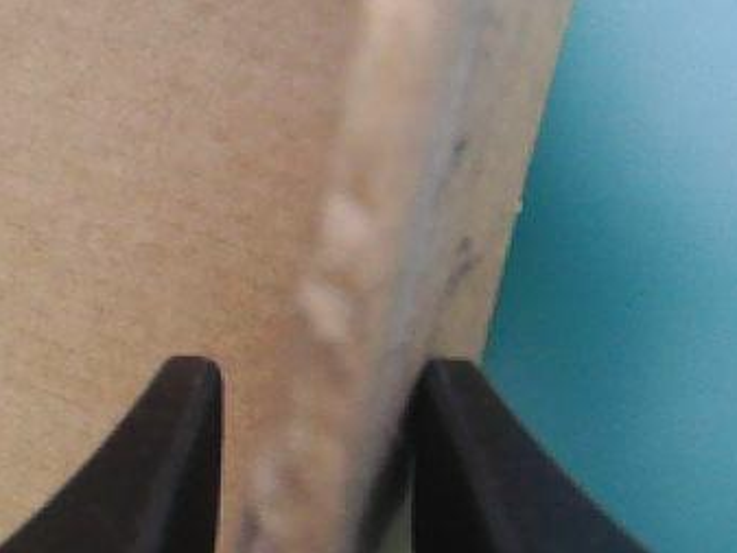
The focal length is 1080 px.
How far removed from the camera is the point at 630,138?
0.645 feet

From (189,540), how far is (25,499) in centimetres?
9.9

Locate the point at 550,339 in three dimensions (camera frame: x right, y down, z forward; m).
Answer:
(0.034, 0.012, 0.210)

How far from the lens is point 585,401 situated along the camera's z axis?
0.691 ft

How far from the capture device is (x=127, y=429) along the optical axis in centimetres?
10.1

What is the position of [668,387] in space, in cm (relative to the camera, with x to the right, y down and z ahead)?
(5.4, 2.0, 20.5)

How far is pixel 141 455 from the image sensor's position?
9.6 cm

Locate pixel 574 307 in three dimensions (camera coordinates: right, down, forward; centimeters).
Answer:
(3.8, 0.5, 20.7)

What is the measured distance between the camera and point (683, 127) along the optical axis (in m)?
0.19

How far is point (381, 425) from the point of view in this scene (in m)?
0.10

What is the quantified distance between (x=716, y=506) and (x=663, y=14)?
3.56 inches

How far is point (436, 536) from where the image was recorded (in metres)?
0.11

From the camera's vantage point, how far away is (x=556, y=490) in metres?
0.09

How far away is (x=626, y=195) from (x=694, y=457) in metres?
0.05

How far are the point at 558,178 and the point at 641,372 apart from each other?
0.128 ft

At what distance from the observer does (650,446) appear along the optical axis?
0.21 metres

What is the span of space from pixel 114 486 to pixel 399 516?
4.3cm

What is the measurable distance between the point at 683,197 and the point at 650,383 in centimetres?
3.5
